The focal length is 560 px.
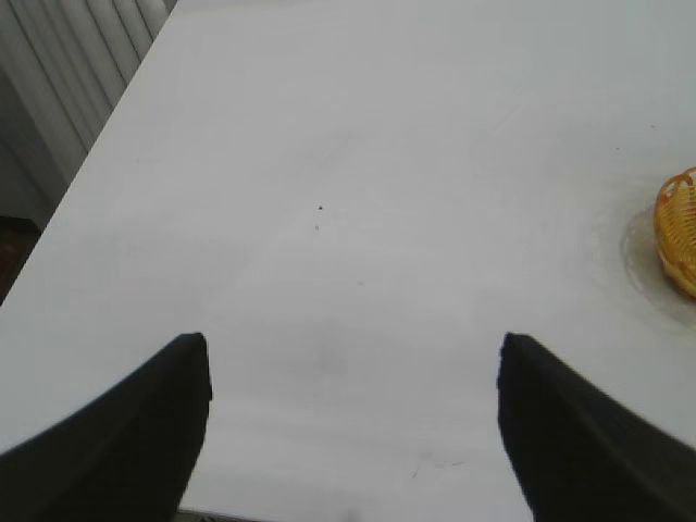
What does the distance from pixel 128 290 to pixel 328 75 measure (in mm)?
266

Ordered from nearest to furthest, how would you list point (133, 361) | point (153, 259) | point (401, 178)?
point (133, 361) → point (153, 259) → point (401, 178)

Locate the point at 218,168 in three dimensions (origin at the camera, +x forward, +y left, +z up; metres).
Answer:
(0.446, 0.109, 0.062)

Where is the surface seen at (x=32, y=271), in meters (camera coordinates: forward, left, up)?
(0.388, 0.221, -0.017)

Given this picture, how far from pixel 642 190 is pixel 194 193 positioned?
34.5 centimetres

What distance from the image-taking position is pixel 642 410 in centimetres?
33.2

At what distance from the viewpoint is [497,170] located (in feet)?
1.471

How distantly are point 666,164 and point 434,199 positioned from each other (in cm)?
19.3

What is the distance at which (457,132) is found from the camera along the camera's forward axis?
475 mm

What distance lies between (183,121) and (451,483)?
352mm

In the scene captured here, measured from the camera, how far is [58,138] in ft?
2.177

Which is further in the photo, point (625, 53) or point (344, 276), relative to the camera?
point (625, 53)

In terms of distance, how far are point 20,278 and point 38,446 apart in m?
0.361

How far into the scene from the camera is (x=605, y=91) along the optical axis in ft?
1.666

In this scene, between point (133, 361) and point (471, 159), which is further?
point (471, 159)

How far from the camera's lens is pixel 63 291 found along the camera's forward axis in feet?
1.241

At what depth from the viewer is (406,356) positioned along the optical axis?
352 mm

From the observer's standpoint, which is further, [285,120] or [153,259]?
[285,120]

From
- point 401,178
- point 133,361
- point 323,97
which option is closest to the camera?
point 133,361

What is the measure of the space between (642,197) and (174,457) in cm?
42.4

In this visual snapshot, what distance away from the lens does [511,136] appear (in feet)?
1.548

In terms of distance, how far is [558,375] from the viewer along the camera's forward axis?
0.342 ft

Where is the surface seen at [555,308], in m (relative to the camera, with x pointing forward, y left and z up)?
(0.373, -0.132, -0.041)
